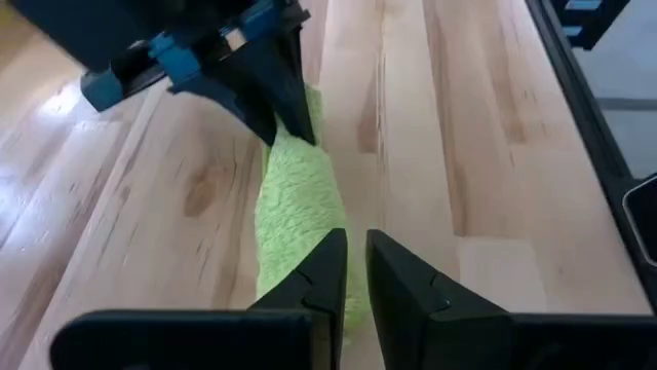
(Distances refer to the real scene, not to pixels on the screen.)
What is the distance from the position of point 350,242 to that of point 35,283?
0.574 feet

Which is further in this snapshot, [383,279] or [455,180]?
[455,180]

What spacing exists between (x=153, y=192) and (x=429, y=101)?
0.198 metres

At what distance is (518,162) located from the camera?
0.213m

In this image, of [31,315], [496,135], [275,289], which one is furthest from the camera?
[496,135]

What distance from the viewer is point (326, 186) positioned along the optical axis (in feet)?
0.585

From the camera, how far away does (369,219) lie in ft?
0.639

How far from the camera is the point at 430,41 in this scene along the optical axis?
27.6cm

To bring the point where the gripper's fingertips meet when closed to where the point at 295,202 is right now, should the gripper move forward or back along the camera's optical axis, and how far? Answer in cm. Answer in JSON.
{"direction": "forward", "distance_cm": 5.8}

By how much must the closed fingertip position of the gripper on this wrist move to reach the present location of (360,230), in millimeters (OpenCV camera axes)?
(7, 5, 82)

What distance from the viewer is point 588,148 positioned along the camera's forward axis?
0.217 meters

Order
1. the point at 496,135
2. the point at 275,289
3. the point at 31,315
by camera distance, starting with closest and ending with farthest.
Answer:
the point at 275,289 < the point at 31,315 < the point at 496,135

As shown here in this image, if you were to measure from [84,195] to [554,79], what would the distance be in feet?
1.117

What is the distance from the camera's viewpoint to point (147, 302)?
174 millimetres

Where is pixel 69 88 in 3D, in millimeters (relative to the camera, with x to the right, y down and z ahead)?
(-206, -78, 258)

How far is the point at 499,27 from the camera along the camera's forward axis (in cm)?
28.4

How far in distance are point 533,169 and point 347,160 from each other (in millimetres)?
119

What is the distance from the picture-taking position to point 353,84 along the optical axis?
0.252 meters

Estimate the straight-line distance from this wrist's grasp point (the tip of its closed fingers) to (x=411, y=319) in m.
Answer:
0.045

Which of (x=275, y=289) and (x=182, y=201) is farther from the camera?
(x=182, y=201)

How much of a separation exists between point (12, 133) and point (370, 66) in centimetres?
26.7

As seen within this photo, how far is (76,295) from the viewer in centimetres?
17.7

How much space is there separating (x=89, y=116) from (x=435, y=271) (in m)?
0.272

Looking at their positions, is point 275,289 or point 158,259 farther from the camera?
point 158,259

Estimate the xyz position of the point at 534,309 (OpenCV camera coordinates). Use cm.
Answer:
(11.3, 6.7, 18.3)

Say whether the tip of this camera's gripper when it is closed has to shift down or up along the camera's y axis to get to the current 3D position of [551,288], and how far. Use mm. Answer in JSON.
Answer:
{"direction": "down", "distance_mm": 36}

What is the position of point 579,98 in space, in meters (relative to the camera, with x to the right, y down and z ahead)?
(0.181, -0.066, 0.240)
